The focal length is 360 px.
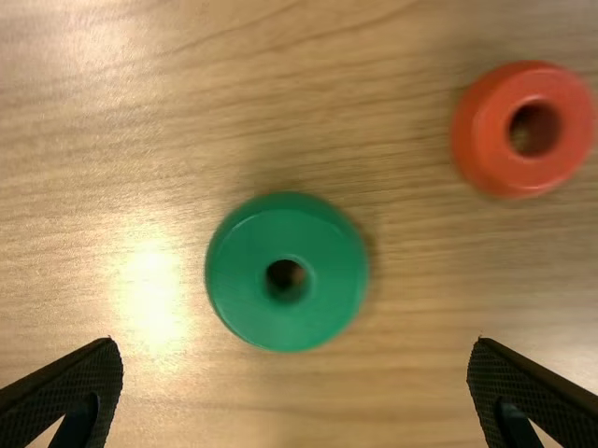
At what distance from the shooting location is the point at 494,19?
121 mm

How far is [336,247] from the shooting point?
118 millimetres

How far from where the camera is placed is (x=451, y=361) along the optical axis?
148mm

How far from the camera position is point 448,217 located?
0.136 m

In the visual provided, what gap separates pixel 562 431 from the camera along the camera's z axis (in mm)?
62

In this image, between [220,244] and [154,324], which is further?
[154,324]

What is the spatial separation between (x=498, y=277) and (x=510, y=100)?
0.223 feet

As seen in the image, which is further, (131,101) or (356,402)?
(356,402)

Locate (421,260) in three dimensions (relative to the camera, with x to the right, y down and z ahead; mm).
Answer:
(50, 14, 139)

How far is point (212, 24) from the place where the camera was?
12.3cm

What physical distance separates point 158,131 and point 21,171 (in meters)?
0.055

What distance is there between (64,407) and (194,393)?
0.087m

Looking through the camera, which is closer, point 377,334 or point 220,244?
point 220,244

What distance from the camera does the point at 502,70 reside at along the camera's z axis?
0.111 metres

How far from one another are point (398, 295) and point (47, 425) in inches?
4.56

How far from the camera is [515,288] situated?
14.1 cm

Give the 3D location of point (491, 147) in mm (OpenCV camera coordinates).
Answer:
(62, -24, 112)
